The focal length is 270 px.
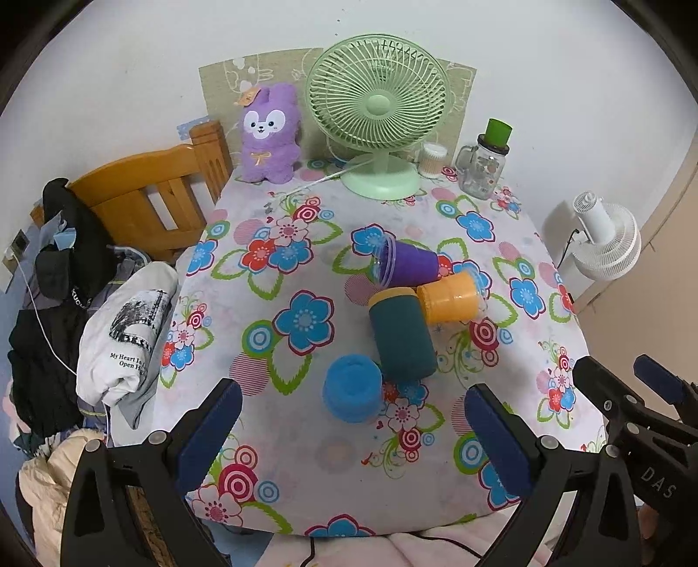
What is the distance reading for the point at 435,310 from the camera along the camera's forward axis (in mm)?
332

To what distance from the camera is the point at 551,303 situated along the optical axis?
0.40m

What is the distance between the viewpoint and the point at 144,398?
0.41 meters

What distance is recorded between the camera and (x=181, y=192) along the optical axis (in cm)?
58.3

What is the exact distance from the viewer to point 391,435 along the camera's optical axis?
292 mm

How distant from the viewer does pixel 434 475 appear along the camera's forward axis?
0.26 meters

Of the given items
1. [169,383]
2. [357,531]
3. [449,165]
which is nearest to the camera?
[357,531]

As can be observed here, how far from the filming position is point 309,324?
36.6cm

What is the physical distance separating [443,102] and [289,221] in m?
0.34

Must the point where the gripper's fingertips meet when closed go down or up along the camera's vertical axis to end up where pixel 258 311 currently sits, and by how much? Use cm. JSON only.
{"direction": "up", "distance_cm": 2.4}

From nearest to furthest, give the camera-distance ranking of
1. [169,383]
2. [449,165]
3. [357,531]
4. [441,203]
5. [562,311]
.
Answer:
[357,531] → [169,383] → [562,311] → [441,203] → [449,165]

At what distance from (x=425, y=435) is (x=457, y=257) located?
30.0 cm

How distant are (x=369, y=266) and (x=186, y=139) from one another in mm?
566

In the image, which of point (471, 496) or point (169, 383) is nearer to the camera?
point (471, 496)

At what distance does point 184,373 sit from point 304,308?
0.662ft

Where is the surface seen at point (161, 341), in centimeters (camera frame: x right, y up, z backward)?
(-41.7, -8.2, -47.7)

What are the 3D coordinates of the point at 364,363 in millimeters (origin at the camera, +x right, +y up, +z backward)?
(12, -58, -255)

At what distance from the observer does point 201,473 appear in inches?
2.64

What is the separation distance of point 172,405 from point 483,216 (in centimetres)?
65.9

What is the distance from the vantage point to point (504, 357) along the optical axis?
1.127ft

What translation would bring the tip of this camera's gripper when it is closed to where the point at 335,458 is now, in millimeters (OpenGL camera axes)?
(-18, -146, -145)

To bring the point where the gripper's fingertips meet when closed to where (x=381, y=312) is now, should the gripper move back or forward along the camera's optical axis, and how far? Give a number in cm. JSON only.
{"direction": "forward", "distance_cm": 19.3}

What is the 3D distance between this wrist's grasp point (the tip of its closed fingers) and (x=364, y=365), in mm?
127

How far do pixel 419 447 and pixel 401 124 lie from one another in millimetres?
451

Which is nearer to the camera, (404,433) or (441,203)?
(404,433)

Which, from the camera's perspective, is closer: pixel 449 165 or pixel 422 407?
pixel 422 407

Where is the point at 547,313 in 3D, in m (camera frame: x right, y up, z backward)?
(0.350, -0.017, -0.385)
